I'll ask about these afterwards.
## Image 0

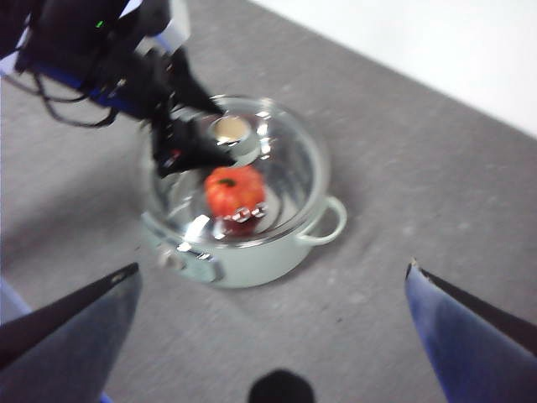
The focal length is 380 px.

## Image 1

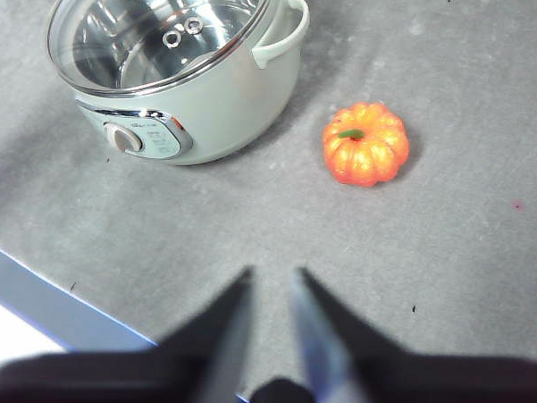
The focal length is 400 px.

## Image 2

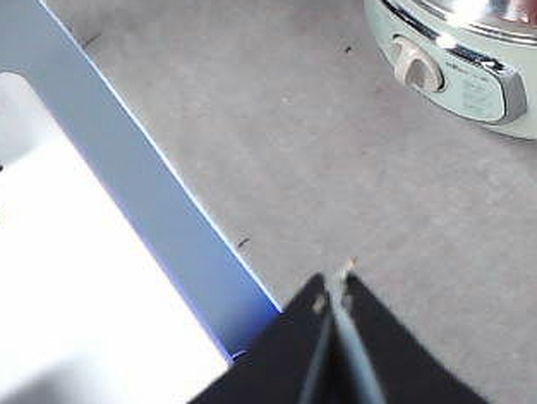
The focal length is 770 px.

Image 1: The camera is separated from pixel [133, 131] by 38.3 cm.
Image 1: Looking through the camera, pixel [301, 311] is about 10.5 cm away.
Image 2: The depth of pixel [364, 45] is 55.0 cm.
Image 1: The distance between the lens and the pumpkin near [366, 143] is 36.4 cm.
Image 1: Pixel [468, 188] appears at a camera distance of 37.5 cm.
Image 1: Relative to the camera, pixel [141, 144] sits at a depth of 40.2 cm.
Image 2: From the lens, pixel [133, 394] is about 51.1 cm away.
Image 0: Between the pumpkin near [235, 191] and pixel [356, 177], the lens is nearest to the pumpkin near [235, 191].
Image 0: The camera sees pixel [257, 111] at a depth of 52.2 cm.
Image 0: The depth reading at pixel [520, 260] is 56.0 cm.
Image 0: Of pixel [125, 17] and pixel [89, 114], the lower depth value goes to pixel [125, 17].
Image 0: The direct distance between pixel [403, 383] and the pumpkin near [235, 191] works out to 31.1 cm.
